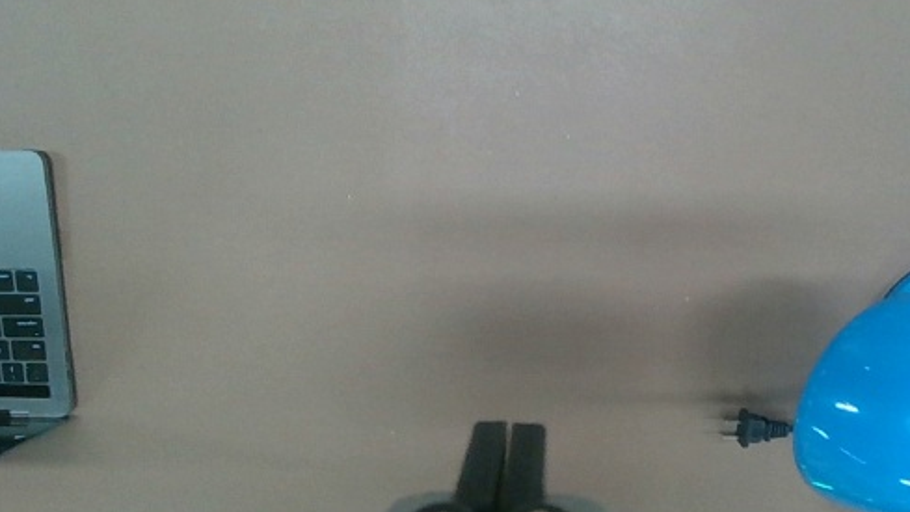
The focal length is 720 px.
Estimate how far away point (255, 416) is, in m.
0.569
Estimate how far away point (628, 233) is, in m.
0.544
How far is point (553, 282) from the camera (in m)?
0.550
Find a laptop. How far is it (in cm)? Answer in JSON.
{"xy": [15, 347], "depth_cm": 55.4}
